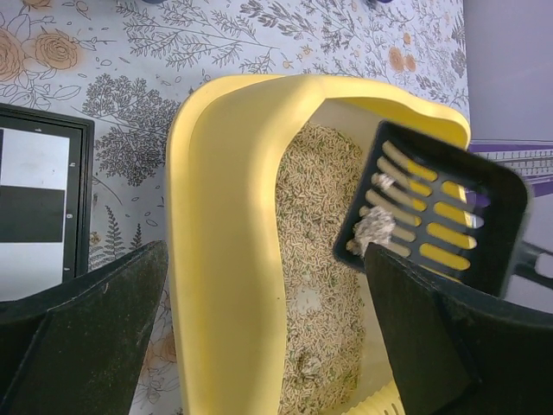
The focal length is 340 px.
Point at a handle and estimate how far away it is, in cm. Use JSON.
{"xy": [524, 268], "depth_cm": 21.1}
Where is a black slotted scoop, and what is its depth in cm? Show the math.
Position in the image: (467, 241)
Endpoints: (356, 189), (538, 257)
Span in pixels = √((538 - 356)² + (257 - 189)²) = 194 px
Real span ≈ 12.3 cm
Distance = focal length × real span / span in pixels = 340 × 12.3 / 194 = 21.6 cm
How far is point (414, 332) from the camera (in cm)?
10.0
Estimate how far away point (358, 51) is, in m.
0.46
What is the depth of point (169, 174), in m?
0.21
